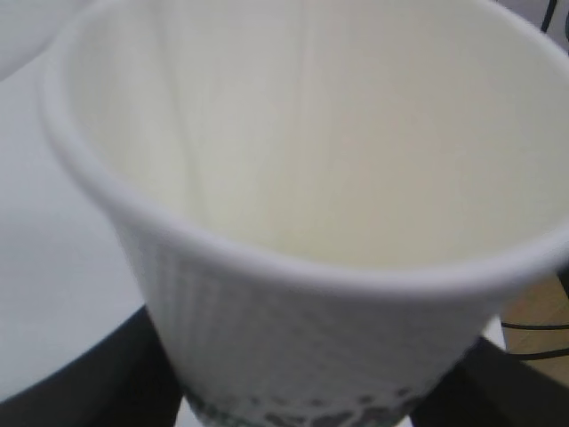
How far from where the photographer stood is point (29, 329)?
0.299m

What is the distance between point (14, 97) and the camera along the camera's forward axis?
20.49 inches

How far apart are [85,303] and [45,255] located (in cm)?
6.3

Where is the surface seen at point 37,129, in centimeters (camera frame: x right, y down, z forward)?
(-26.6, -7.5, 47.5)

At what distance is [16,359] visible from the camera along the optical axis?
11.13 inches

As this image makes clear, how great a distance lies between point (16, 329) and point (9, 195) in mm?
149

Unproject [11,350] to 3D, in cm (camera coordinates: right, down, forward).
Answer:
(-17.8, 9.9, 28.7)

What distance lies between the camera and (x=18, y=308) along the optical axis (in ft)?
1.021

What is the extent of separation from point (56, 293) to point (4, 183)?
0.494 feet

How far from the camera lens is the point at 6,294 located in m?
0.319

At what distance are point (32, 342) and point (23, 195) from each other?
16.0cm

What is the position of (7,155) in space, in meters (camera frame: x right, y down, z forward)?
(-0.276, -0.044, 0.440)

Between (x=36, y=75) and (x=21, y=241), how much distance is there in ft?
0.979

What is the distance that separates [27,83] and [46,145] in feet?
0.481

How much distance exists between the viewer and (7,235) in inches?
14.23

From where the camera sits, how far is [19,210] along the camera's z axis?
38.3 cm

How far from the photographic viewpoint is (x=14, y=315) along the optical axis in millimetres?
307

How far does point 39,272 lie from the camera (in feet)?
1.101
